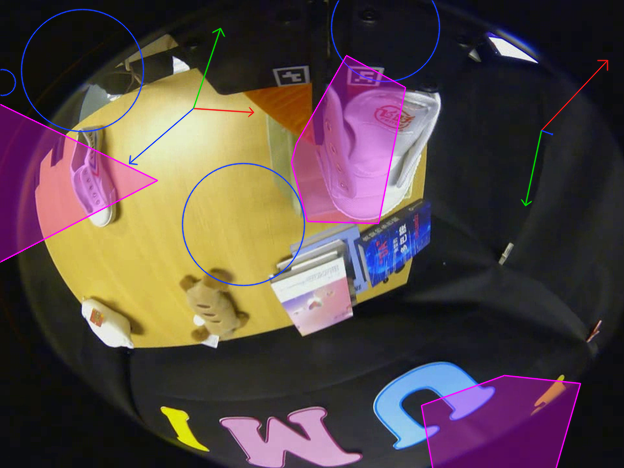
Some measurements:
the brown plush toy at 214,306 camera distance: 16.7 inches
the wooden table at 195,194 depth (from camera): 14.2 inches
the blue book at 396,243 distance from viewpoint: 20.9 inches
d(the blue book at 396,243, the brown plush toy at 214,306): 19.1 inches
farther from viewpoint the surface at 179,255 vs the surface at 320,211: the surface at 179,255
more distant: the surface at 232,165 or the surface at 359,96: the surface at 232,165
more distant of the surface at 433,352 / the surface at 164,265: the surface at 433,352
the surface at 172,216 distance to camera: 14.3 inches
